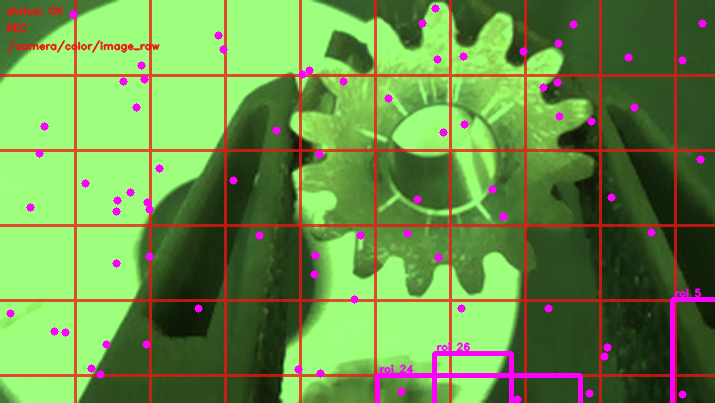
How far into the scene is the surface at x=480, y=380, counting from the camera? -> 19.4 centimeters
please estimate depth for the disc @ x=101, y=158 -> 18.8 centimeters
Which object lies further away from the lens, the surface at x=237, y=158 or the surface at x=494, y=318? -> the surface at x=494, y=318
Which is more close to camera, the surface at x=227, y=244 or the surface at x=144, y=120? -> the surface at x=227, y=244
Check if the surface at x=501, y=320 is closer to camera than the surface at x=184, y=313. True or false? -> false
